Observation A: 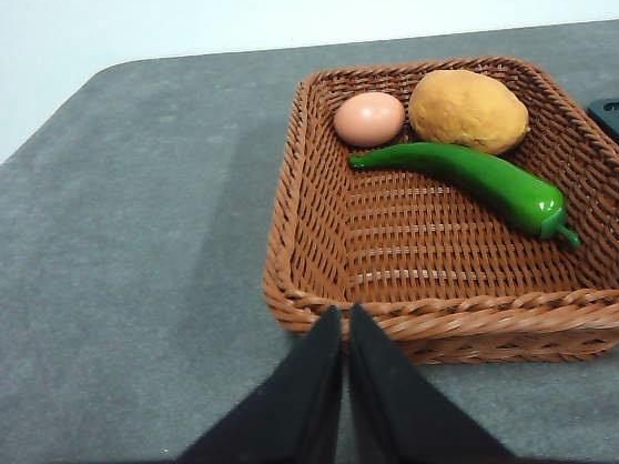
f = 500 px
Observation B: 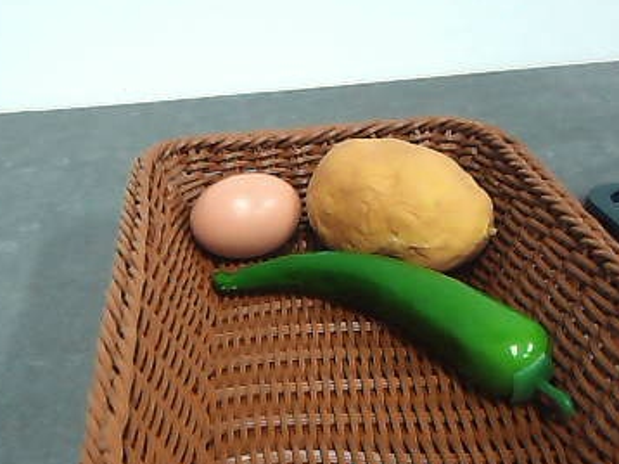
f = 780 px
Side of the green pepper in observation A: right.
